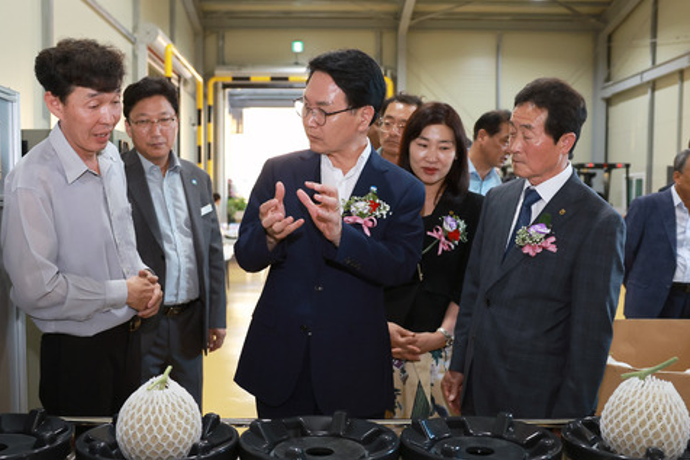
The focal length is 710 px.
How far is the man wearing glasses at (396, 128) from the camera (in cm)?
316.8
